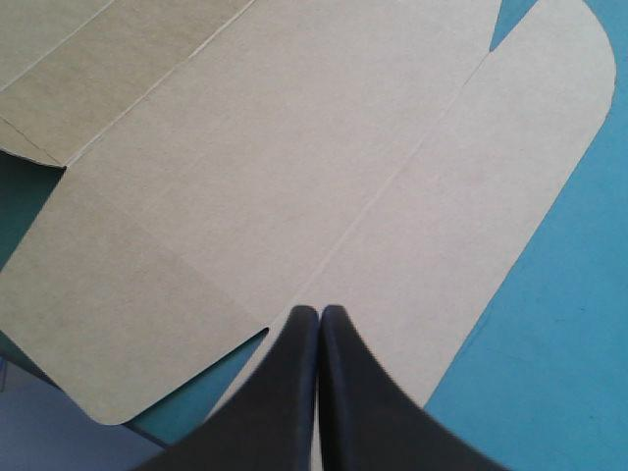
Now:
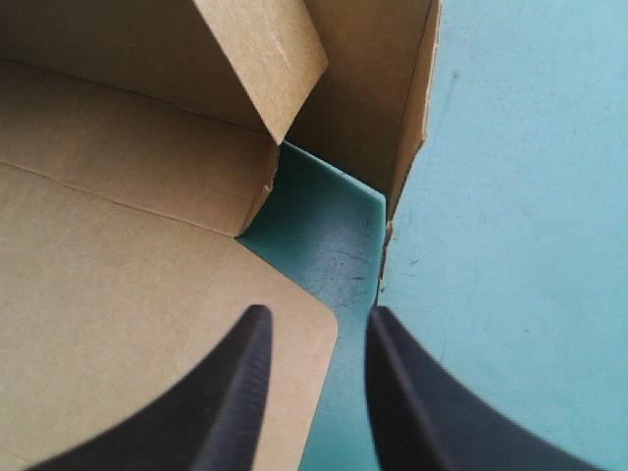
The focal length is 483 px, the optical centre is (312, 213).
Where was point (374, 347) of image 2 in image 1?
on the gripper
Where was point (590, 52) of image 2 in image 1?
out of view
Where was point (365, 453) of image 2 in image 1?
hidden
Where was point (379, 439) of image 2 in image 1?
on the gripper
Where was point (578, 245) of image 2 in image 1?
out of view
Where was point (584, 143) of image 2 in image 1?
out of view
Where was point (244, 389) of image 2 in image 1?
on the gripper
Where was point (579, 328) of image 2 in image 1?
out of view
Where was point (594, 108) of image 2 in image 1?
out of view
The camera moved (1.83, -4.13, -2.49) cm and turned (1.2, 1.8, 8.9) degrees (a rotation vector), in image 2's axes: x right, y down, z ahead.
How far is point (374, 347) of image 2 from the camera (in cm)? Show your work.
Match in image 1: it moves with the camera, so can't triangulate
Estimated depth: about 10.4 cm
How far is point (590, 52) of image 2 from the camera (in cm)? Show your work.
Match in image 1: out of view, so can't triangulate
Estimated depth: about 45.1 cm
